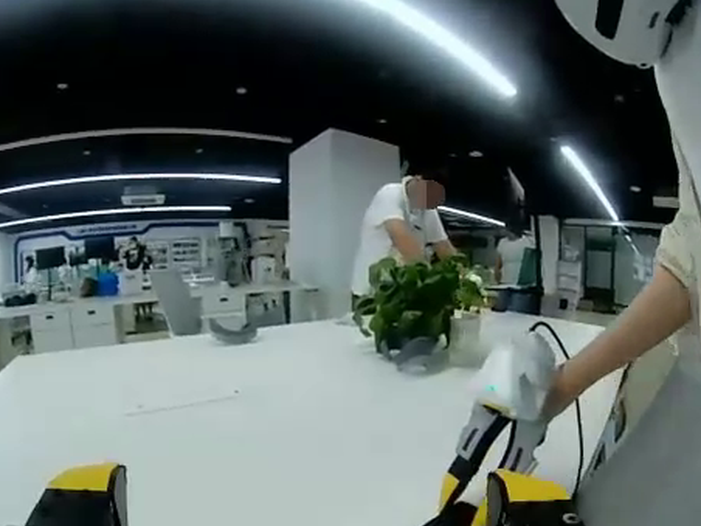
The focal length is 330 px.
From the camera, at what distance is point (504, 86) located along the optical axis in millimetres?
2057

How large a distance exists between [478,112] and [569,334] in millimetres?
2534

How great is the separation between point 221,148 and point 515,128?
361.5cm

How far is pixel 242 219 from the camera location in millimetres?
5043

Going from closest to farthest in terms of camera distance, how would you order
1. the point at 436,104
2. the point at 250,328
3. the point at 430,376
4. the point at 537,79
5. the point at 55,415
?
the point at 55,415, the point at 430,376, the point at 250,328, the point at 537,79, the point at 436,104

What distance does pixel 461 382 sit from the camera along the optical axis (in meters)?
0.67

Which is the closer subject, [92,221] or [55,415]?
[55,415]

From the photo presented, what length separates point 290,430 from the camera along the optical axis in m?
0.46

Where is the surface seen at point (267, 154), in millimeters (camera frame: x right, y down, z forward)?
(-1112, -1548, 4320)

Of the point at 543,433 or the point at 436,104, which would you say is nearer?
the point at 543,433

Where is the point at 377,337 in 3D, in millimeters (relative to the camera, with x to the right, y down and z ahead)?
(76, 201, 875)

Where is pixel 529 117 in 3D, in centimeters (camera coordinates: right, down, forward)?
(181.2, -150.8, 270.3)

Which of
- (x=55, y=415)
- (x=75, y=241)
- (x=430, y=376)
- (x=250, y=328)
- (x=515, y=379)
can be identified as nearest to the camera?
(x=515, y=379)

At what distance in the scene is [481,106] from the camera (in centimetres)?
274.5

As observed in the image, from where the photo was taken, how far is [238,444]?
0.41m

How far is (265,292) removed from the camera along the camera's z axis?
118.65 inches

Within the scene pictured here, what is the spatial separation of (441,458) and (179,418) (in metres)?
0.44

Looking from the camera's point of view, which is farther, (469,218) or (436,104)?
(469,218)

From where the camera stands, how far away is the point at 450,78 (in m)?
2.42

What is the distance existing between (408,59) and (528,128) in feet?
5.08

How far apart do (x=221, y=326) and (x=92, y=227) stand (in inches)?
193.90

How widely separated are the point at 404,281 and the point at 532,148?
3.49 m

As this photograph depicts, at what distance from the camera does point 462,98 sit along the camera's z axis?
2.68 meters
